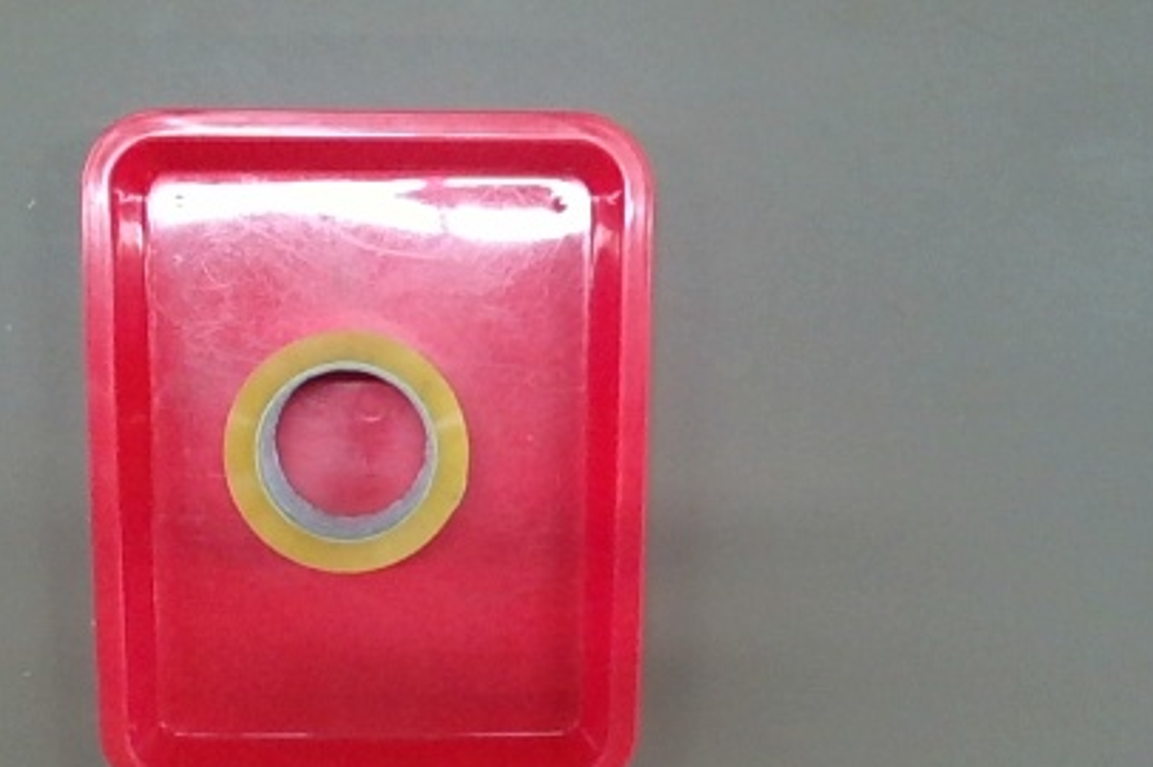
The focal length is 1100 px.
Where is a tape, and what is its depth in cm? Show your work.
Position in the image: (302, 532)
Edge pixels: (225, 453), (467, 453)
Size in the image = 467 − 225 = 242 px
True size ≈ 11.0 cm
Distance from the camera = focal length × true size / size in the image = 1100 × 11.0 / 242 = 50.0 cm
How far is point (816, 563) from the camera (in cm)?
56.5
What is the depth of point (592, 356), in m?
0.547
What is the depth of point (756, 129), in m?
0.538
